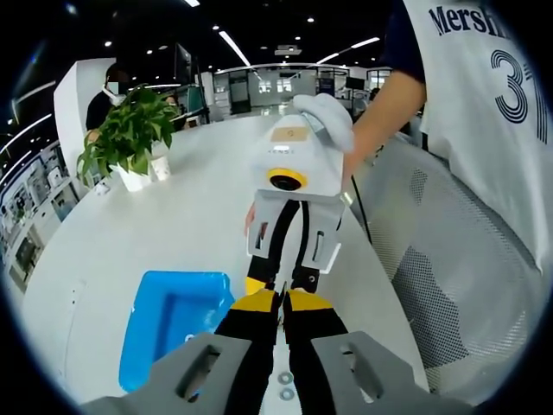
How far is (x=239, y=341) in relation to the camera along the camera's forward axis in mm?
52

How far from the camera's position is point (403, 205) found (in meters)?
0.252

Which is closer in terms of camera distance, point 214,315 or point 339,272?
point 214,315

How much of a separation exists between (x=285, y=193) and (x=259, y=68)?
602.8 cm

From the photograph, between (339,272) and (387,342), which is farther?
(339,272)

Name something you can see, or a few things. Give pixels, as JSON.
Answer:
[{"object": "mesh chair", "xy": [433, 258]}, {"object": "table washers", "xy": [285, 379]}]

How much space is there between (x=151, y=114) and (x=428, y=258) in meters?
0.714

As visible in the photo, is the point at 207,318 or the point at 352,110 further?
the point at 352,110

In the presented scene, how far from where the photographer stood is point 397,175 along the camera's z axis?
0.264m

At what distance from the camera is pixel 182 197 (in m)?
0.423

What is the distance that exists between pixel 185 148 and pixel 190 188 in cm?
52.2

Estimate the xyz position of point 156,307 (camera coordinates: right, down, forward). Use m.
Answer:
(-0.162, 0.130, 0.175)

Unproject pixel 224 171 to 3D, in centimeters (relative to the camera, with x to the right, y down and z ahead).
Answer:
(-16.8, -11.3, 52.8)

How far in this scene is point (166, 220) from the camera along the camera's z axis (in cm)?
35.1

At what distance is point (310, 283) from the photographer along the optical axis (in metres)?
0.147

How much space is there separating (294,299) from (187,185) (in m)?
0.482

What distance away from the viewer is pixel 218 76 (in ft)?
14.535

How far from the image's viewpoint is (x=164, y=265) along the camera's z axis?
25.1 centimetres
